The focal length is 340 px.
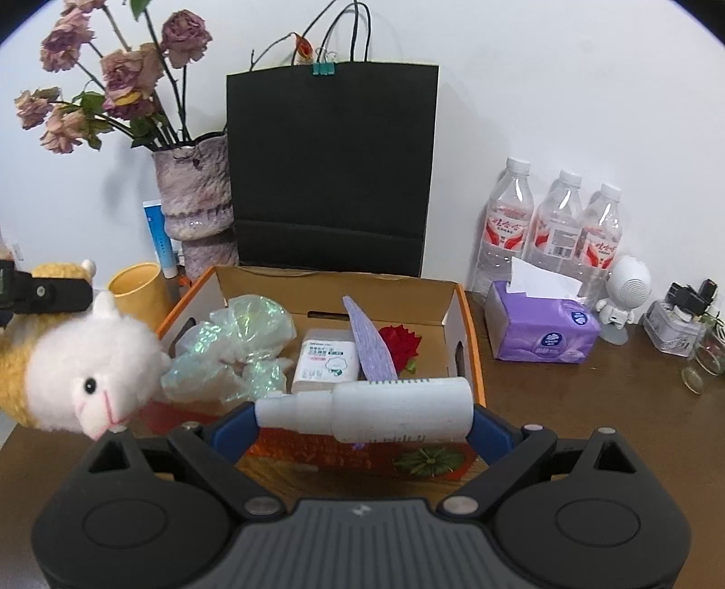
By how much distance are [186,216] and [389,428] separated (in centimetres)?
45.2

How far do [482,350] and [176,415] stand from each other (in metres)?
0.35

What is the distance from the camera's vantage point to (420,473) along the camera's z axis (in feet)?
0.88

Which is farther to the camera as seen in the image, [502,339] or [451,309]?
[451,309]

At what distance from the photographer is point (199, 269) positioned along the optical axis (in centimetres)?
49.8

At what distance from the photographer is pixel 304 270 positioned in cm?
41.6

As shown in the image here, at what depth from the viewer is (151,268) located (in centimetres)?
43.6

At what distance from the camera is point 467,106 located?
14.25 inches

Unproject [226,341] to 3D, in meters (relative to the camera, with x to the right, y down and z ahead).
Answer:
(-0.124, 0.013, 0.289)

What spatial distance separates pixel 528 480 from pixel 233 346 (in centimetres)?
27.6

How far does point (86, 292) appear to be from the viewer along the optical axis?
0.13 m

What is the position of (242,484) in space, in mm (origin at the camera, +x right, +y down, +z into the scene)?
(-25, 33, 62)

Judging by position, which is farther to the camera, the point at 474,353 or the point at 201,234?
the point at 201,234

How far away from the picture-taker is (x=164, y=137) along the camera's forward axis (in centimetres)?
35.6

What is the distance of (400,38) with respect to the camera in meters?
0.32

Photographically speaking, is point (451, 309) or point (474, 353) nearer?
point (474, 353)

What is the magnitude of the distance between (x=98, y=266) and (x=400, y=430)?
1.01 metres

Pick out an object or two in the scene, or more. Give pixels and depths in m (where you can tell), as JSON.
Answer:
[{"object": "purple tissue pack", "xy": [539, 326], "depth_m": 0.358}, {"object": "black paper bag", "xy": [333, 167], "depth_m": 0.347}, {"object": "white figurine", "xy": [628, 290], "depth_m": 0.381}, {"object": "crinkled clear bag", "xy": [231, 349]}, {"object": "white spray bottle", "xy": [376, 408], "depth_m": 0.124}, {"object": "red flower", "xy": [401, 340], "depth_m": 0.374}]
